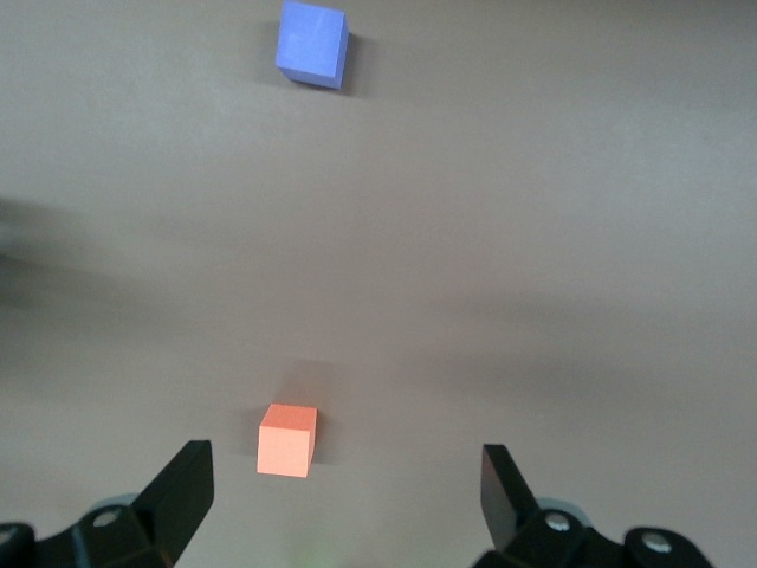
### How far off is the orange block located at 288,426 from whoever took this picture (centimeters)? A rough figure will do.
55 centimeters

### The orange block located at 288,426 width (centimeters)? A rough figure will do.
6 centimeters

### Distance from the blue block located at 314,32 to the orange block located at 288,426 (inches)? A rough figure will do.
17 inches

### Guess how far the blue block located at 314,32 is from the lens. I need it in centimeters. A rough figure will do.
44 centimeters

